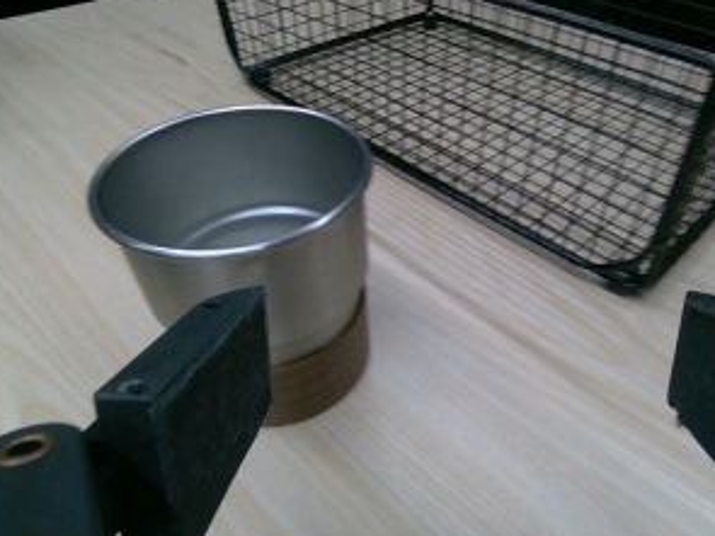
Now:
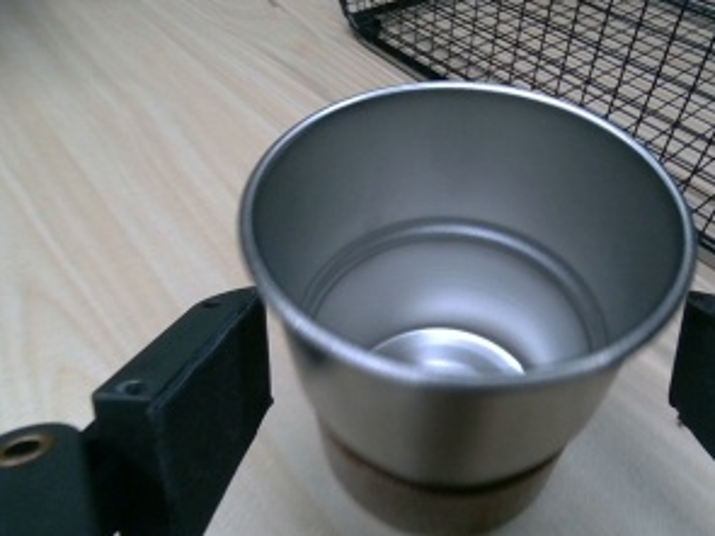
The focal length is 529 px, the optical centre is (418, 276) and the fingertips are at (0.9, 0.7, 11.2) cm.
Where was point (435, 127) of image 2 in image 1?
[245, 136]
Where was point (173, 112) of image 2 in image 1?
[88, 153]
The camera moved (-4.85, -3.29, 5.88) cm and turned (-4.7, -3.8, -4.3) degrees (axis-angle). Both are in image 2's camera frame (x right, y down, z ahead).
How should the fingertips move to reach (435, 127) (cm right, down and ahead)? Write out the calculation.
In image 1: (245, 136)
Lens distortion: small
Corrected for the turn = (245, 136) rotated by (4.7, 3.8, 4.3) degrees = (292, 80)
Shift in x = 292 - 435 = -143 px
Pixels from centre = 292 - 418 = -126 px
Depth = (focal length × move right - pixels from centre × move ahead) / shift = (529 × (-4.85) - (-126) × 5.88) / (-143) = (-2565.65 - (-740.88)) / (-143) = -1824.77 / (-143) = 12.8 cm
Right of the camera = (x - centre x) × depth / focal length = (435 - 418) × 12.8 / 529 = 0.4 cm
Down from the camera = (y - centre y) × depth / focal length = (127 - 276) × 12.8 / 529 = -3.6 cm
From the fingertips = (right, down, depth) - fingertips = (0.4, -3.6, 12.8) - (0.9, 0.7, 11.2) = (-0.5, -4.3, 1.6) cm
Would closing now pinch that exact spot? no
